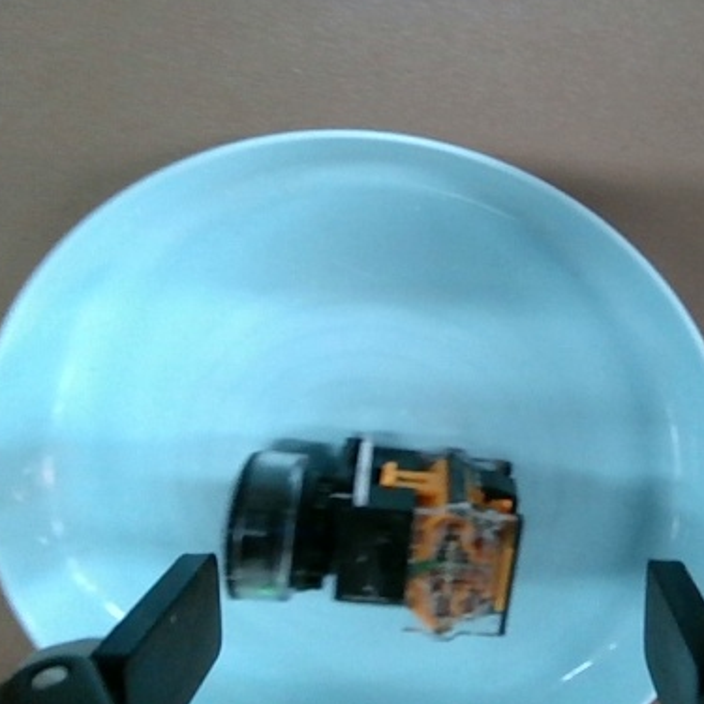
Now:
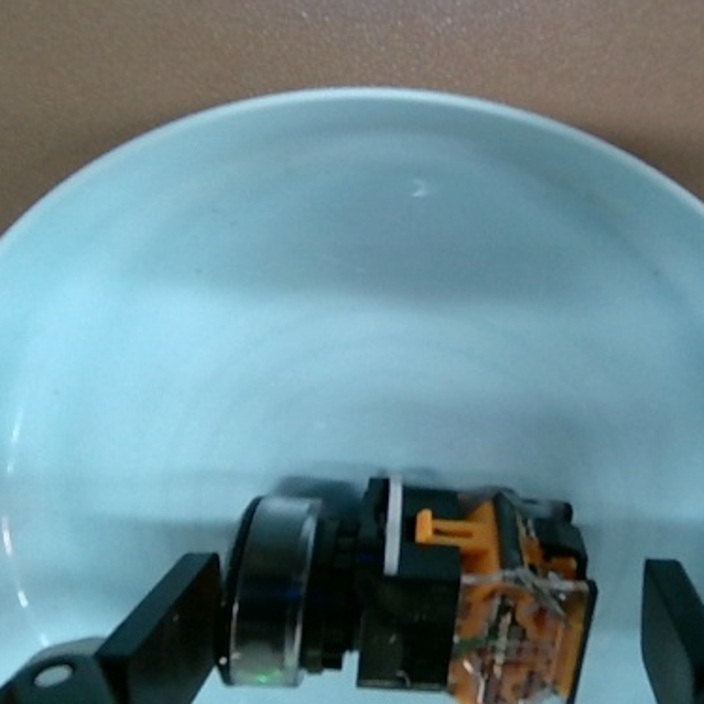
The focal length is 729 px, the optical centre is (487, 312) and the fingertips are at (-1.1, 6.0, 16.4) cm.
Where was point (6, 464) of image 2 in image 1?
[52, 427]
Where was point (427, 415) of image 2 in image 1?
[394, 389]
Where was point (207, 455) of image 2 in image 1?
[215, 419]
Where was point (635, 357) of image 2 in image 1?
[564, 346]
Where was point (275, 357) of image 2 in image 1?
[272, 340]
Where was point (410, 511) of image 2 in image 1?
[378, 463]
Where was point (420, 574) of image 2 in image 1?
[383, 507]
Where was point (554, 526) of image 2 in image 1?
[495, 477]
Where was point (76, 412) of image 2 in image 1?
[109, 385]
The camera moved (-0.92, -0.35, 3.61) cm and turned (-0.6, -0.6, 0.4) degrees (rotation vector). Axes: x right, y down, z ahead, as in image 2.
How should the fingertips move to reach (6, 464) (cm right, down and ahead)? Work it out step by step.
Same point in image 1: (52, 427)
Lens distortion: small
With the camera's turn undone = (52, 427) rotated by (0.6, 0.6, -0.4) degrees = (64, 421)
Parallax in x = 64 − 6 = 58 px
Pixels from centre = 64 − 487 = -423 px
Depth = (focal length × move right − pixels from centre × move ahead) / parallax = (729 × (-0.92) − (-423) × 3.61) / 58 = (-670.68 − (-1527.03)) / 58 = 856.35 / 58 = 14.8 cm
Right of the camera = (x − centre x) × depth / focal length = (6 − 487) × 14.8 / 729 = -9.8 cm
Down from the camera = (y − centre y) × depth / focal length = (464 − 312) × 14.8 / 729 = 3.1 cm
Offset = (right, down, depth) − fingertips = (-9.8, 3.1, 14.8) − (-1.1, 6.0, 16.4) = (-8.7, -2.9, -1.6) cm
Would closing now pinch that exact spot? no
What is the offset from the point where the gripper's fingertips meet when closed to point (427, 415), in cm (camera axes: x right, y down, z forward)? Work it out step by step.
Same point in image 1: (394, 389)
Lens distortion: small
With the camera's turn undone = (394, 389) rotated by (0.6, 0.6, -0.4) degrees = (402, 382)
Parallax in y = 382 − 415 = -33 px
Pixels from centre = 382 − 312 = 70 px
Depth = (focal length × move down − pixels from centre × move ahead) / parallax = (729 × (-0.35) − 70 × 3.61) / (-33) = (-255.15 − 252.7) / (-33) = -507.85 / (-33) = 15.4 cm
Right of the camera = (x − centre x) × depth / focal length = (427 − 487) × 15.4 / 729 = -1.3 cm
Down from the camera = (y − centre y) × depth / focal length = (415 − 312) × 15.4 / 729 = 2.2 cm
Offset = (right, down, depth) − fingertips = (-1.3, 2.2, 15.4) − (-1.1, 6.0, 16.4) = (-0.2, -3.8, -1.0) cm
Would closing now pinch that exact spot? no
